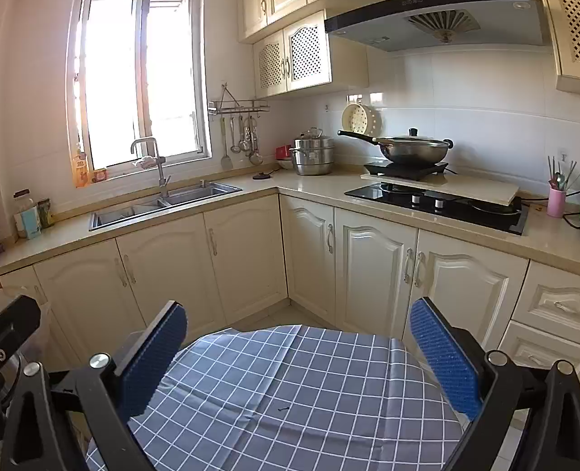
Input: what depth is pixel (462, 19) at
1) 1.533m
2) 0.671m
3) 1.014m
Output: 2)
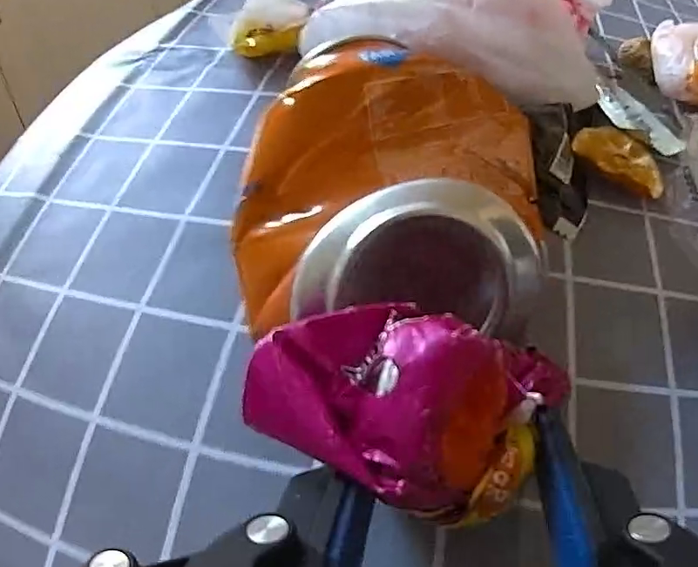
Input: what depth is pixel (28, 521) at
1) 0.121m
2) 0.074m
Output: 1)
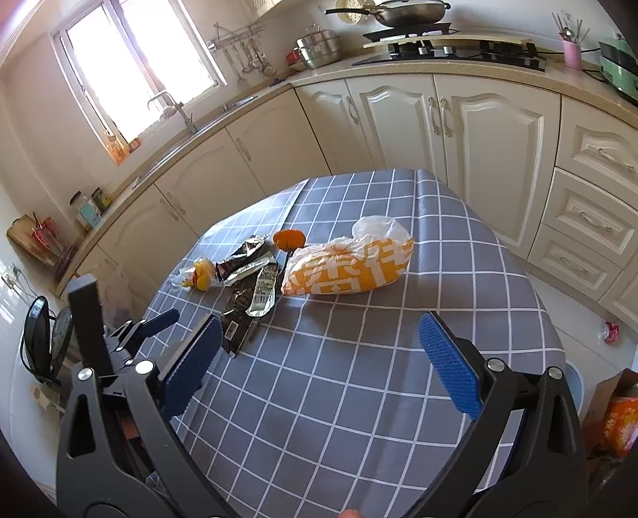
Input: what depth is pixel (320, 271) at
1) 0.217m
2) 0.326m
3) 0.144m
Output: 1)
